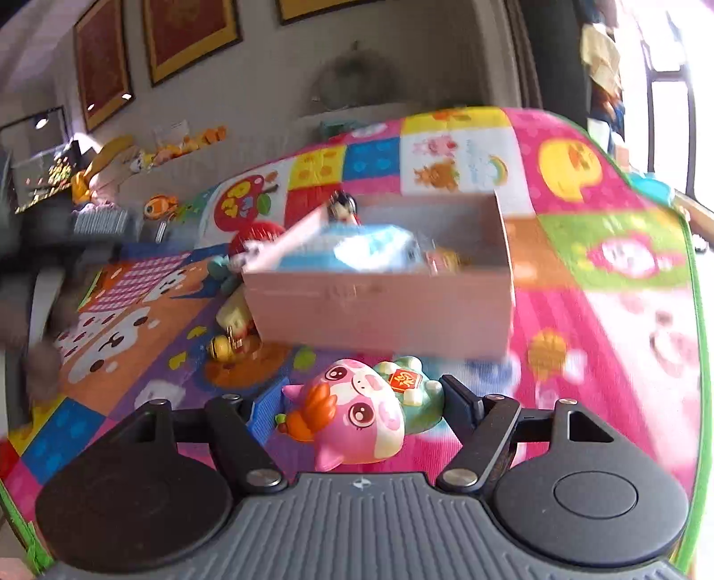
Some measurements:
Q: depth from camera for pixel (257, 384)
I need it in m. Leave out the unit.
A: 0.234
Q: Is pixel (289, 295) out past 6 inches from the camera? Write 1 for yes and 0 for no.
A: 1
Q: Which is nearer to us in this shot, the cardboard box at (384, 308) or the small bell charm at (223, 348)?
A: cardboard box
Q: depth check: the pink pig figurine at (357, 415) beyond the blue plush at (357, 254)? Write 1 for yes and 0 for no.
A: 0
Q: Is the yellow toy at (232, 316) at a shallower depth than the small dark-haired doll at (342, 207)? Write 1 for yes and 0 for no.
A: 1
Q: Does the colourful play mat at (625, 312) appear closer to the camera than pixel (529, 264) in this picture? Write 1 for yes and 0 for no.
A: 1
